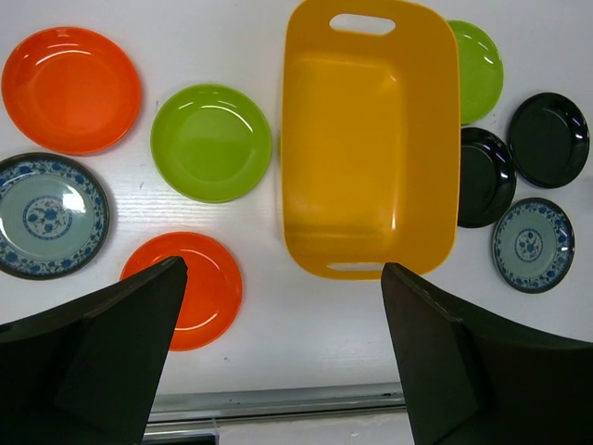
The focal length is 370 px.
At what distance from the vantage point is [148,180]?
0.464 m

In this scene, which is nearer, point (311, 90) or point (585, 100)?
point (311, 90)

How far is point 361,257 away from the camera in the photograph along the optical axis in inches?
19.23

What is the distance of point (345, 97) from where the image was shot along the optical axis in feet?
1.686

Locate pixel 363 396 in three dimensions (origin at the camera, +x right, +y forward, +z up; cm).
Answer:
(9.8, 53.0, -24.9)

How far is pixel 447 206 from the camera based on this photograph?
43.7cm

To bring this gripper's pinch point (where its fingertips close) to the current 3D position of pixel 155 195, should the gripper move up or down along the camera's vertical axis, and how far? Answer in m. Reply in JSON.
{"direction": "up", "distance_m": 0.056}

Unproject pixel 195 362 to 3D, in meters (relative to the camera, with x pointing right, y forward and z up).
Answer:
(-0.133, 0.480, -0.181)

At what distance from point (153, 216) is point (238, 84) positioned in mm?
207

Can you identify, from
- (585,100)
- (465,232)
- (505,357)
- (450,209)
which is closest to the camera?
(505,357)

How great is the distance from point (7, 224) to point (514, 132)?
2.324ft

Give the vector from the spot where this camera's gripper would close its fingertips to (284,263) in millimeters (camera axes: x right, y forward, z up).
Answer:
(-10, 351, -35)

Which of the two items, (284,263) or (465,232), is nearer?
(284,263)

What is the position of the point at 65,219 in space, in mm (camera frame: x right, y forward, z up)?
(-284, 443, 8)

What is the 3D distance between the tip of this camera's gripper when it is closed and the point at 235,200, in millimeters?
349

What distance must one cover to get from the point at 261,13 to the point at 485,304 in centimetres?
54.1

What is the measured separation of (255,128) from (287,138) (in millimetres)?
46

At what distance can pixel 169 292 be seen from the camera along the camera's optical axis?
133 mm

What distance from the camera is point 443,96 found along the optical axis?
446 millimetres

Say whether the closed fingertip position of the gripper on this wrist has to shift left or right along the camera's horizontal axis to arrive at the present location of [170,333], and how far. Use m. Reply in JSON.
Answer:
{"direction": "left", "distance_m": 0.041}

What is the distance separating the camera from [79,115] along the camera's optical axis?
0.442m

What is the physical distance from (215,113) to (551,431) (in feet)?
1.569

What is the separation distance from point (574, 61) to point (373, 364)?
588mm

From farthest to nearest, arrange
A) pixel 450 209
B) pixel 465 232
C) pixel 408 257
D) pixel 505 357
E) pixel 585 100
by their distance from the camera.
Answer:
pixel 585 100 > pixel 465 232 > pixel 408 257 > pixel 450 209 > pixel 505 357

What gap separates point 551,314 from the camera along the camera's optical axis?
590mm

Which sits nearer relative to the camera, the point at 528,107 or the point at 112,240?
the point at 112,240

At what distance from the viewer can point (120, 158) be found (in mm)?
457
